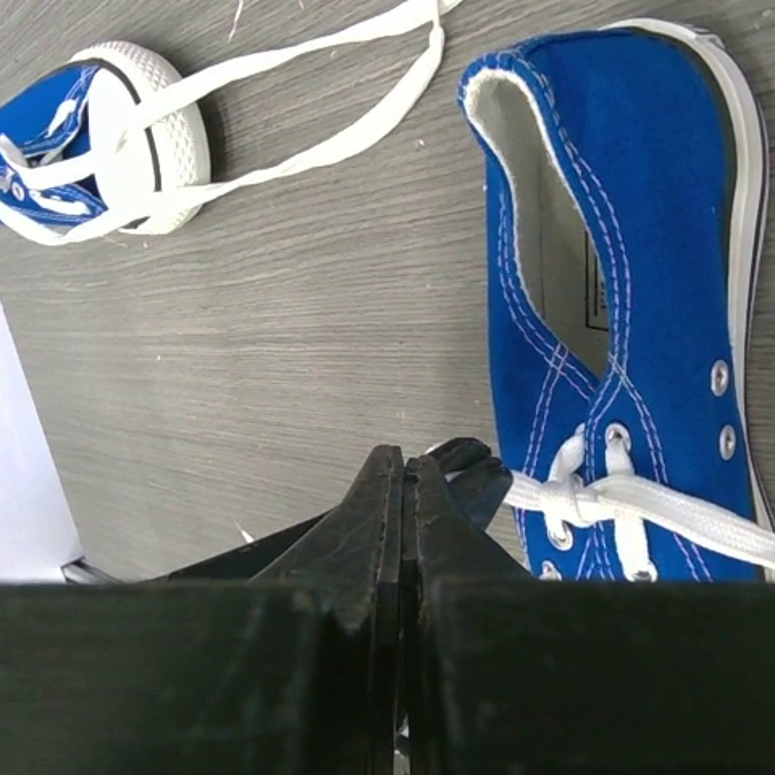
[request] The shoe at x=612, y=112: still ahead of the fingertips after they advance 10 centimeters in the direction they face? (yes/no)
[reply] no
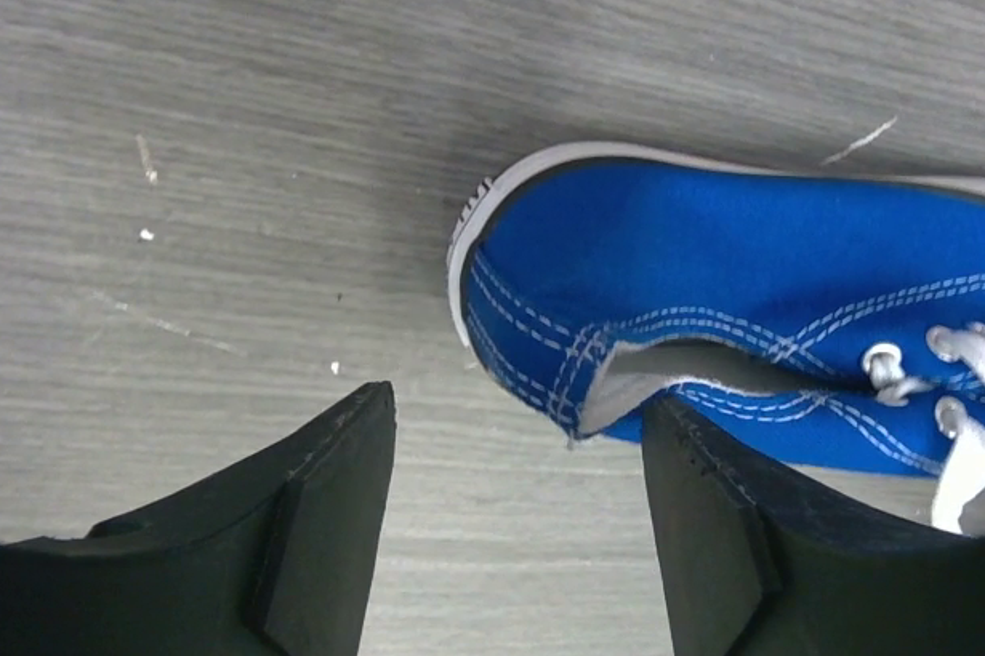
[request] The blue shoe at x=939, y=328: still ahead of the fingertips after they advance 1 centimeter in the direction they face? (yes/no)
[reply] yes
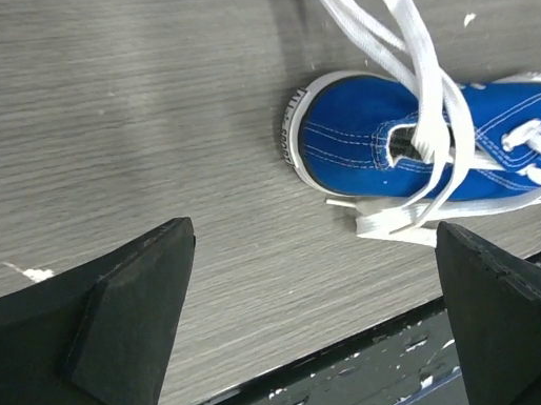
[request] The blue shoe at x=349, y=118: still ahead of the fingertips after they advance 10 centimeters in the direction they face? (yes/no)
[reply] no
